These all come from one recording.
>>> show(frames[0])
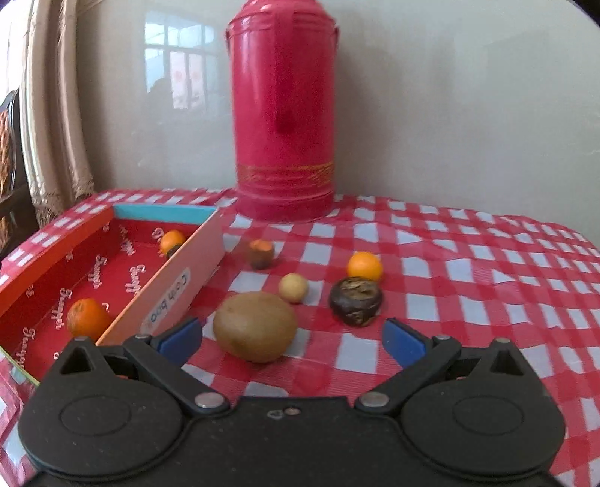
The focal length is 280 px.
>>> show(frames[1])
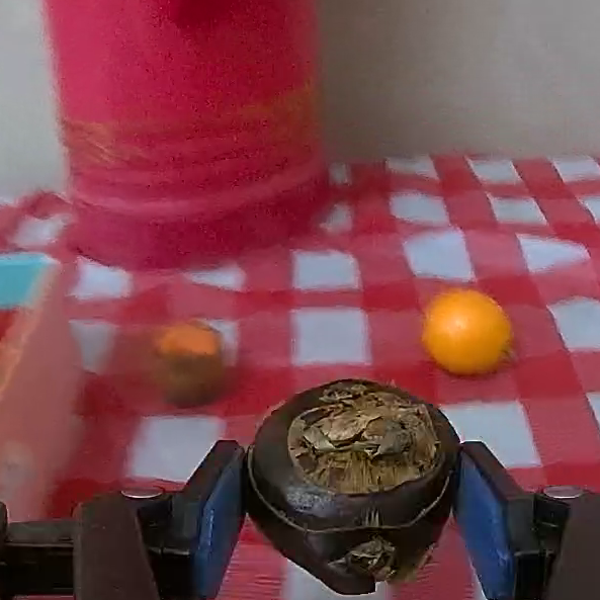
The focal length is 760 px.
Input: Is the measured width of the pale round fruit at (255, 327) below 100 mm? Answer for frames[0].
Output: Yep.
